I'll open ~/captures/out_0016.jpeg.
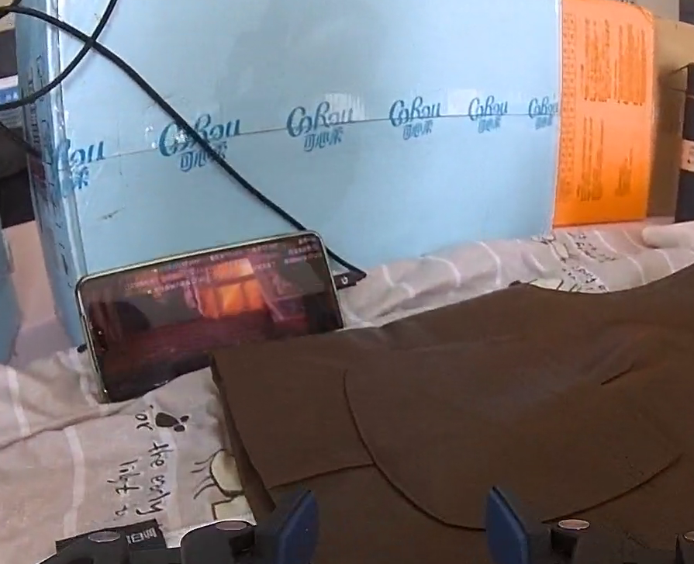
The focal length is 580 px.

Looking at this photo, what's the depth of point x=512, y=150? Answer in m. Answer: Approximately 0.522m.
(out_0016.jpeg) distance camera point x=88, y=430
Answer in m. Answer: Approximately 0.268m.
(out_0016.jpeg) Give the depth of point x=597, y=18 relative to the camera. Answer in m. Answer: Approximately 0.599m.
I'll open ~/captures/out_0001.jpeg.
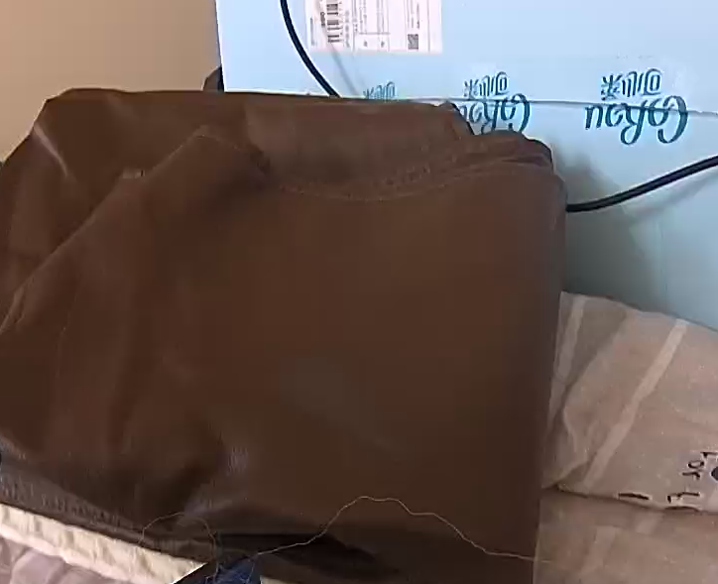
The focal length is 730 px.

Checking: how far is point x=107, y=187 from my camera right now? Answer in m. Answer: Approximately 0.315m.
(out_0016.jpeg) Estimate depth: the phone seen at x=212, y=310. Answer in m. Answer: Approximately 0.344m.
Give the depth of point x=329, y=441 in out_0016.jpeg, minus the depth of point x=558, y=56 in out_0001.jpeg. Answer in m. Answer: -0.084m.
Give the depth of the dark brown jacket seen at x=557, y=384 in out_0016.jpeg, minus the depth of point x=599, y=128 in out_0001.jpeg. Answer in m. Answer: -0.043m.
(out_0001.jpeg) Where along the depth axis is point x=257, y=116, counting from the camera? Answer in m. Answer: Approximately 0.348m.
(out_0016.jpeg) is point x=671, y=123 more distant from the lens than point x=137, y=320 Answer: Yes.
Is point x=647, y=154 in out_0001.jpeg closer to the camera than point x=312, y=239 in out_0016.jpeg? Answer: Yes.
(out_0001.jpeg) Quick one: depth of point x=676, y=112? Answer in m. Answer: Approximately 0.283m.
